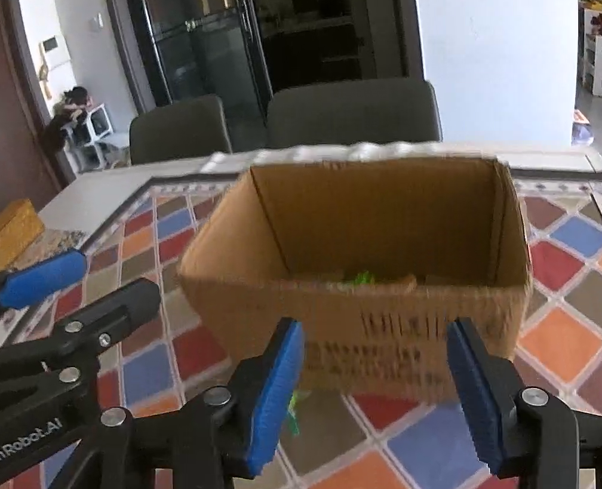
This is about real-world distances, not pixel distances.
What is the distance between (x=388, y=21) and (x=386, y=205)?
4.271 ft

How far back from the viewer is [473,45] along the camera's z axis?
1055 millimetres

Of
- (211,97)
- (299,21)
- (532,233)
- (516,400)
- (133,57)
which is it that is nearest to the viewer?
(516,400)

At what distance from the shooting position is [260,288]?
0.714ft

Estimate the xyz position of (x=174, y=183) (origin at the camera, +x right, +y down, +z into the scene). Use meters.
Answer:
(-0.284, -0.129, 0.774)

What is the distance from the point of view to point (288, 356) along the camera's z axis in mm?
99

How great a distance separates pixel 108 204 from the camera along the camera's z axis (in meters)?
0.793

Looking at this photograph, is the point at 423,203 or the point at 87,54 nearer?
the point at 423,203

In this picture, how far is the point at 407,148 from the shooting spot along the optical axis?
628mm

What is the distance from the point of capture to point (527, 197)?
43.6 centimetres

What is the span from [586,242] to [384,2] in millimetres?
1300

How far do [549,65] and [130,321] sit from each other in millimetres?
1426

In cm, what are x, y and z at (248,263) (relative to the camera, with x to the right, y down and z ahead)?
(-5.0, 1.8, 34.2)

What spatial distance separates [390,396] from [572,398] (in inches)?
6.10

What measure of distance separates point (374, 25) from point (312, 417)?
151.6 centimetres

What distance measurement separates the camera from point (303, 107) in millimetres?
732

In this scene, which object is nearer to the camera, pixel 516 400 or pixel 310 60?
pixel 516 400

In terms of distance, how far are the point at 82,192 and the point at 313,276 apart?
0.870m

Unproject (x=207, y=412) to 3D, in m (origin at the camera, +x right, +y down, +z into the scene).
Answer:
(-0.022, 0.037, 0.074)

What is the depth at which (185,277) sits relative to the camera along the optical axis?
0.791ft

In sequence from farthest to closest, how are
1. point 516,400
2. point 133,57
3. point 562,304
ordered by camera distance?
point 133,57 → point 562,304 → point 516,400

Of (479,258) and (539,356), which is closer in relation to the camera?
(539,356)

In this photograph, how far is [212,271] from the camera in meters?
0.288
